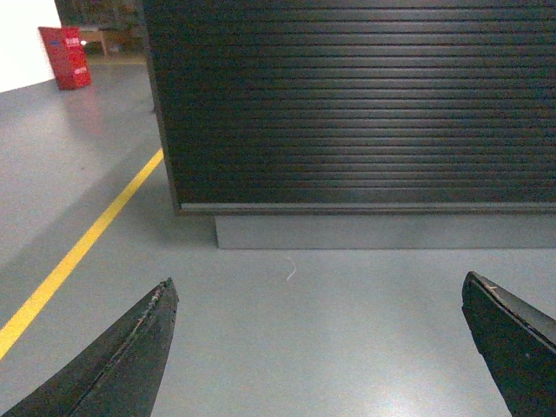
depth at the surface at (59, 294): 923 mm
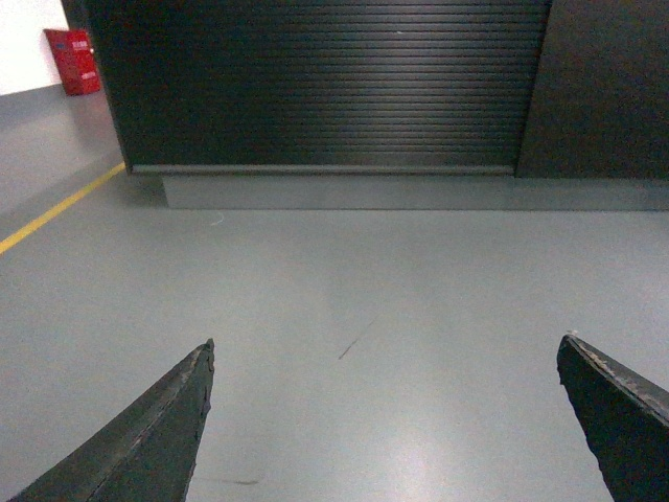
depth at the surface at (99, 19): 1224 mm
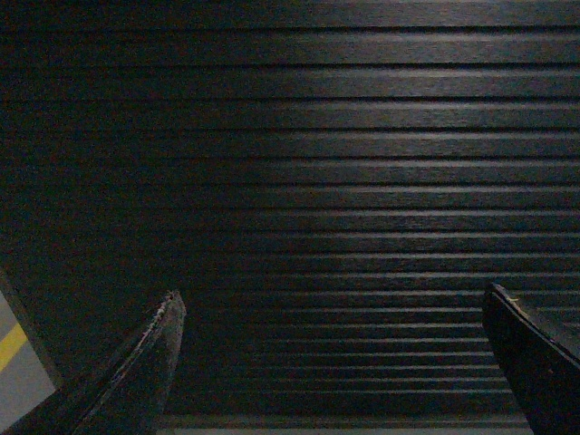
depth at the surface at (308, 181): 303 mm
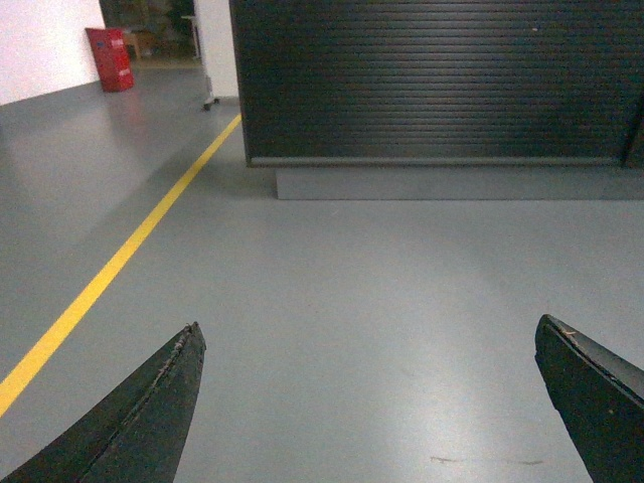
depth at the surface at (363, 88): 1310 mm
